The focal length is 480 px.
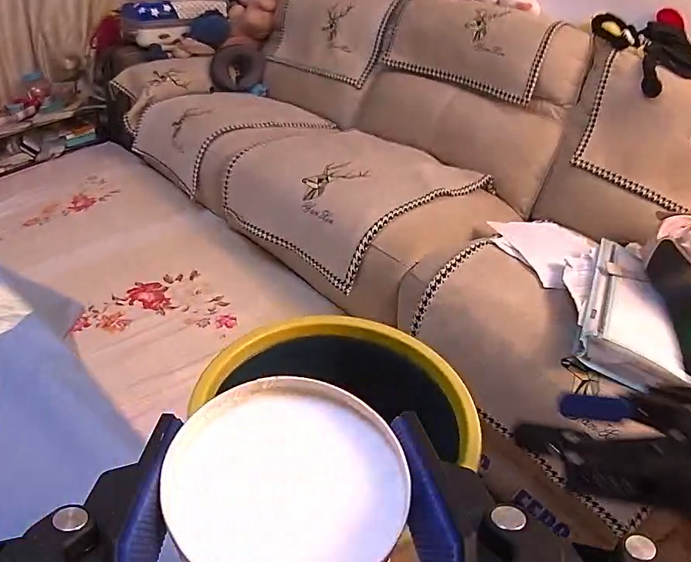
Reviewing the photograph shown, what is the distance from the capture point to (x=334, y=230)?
110.2 centimetres

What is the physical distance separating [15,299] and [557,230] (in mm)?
1151

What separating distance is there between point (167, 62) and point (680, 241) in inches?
79.32

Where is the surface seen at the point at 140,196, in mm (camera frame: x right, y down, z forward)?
(-768, -330, 1662)

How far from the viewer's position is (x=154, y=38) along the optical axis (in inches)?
73.85

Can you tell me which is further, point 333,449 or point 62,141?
point 62,141

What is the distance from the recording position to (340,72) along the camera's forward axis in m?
1.714

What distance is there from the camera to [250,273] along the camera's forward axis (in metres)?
1.324

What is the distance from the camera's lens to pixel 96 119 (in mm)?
2122

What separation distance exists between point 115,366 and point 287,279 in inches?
20.92

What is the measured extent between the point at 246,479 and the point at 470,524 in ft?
0.153

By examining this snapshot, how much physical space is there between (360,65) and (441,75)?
0.353 metres

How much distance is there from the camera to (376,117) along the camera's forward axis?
5.344 ft

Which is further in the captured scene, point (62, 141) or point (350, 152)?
point (62, 141)

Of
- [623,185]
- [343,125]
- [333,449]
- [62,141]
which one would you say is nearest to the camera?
[333,449]

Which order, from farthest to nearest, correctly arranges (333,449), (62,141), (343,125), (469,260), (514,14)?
(62,141) > (343,125) > (514,14) > (469,260) > (333,449)

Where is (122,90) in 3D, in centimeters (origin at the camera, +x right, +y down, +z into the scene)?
(-97.5, -87.9, 185.3)

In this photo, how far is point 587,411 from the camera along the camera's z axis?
0.947 ft

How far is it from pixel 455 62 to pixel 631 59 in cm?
57.8

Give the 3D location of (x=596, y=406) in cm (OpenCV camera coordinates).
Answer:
(17.4, 8.1, 28.4)

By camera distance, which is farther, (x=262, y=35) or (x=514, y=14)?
(x=262, y=35)

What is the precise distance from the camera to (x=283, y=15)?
6.340 feet

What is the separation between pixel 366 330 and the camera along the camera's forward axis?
17.68 inches
